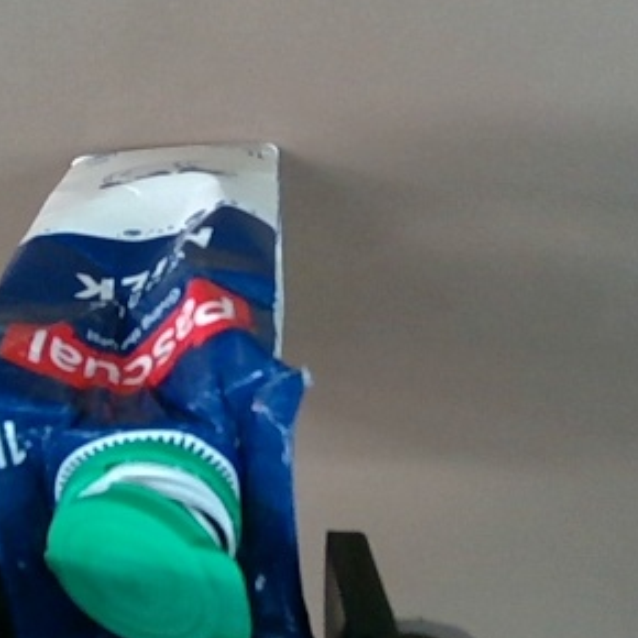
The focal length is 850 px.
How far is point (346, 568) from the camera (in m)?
0.14
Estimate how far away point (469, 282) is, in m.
0.32
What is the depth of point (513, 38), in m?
0.29
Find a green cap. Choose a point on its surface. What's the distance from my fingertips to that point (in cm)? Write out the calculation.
Where the fingertips would meet: at (178, 575), depth ~ 16.4 cm
Green cap: at (144, 535), depth ~ 13.3 cm
Forward = object depth - fingertip depth = 13.3 - 16.4 = -3.1 cm
Right of the fingertips ~ -0.3 cm
Down from the fingertips ~ -1.7 cm
Total distance = sqrt(forward**2 + right**2 + down**2) = sqrt((-3.1)**2 + (-0.3)**2 + (-1.7)**2) = 3.5 cm
